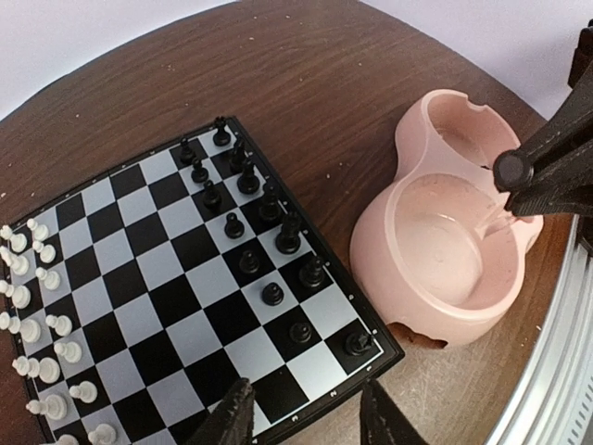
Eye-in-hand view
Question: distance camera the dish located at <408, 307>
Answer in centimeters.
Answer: 20.9 cm

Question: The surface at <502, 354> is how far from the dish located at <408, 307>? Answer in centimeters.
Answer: 12.7 cm

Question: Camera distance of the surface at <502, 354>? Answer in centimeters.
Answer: 23.3 cm

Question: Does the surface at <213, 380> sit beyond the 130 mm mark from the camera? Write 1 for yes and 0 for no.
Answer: 1

